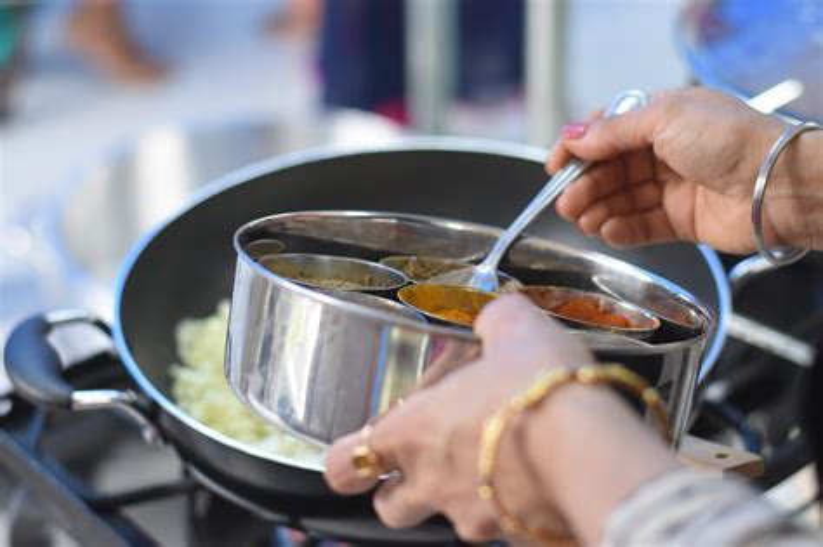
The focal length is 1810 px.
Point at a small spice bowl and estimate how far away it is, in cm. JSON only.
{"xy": [334, 271], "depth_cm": 72.9}
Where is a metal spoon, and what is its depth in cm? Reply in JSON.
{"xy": [533, 209], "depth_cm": 78.5}
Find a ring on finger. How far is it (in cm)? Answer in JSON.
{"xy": [367, 457], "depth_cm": 63.5}
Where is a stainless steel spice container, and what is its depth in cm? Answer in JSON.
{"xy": [393, 351], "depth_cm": 64.4}
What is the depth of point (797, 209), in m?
0.815
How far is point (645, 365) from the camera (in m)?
0.645
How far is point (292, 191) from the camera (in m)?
1.006
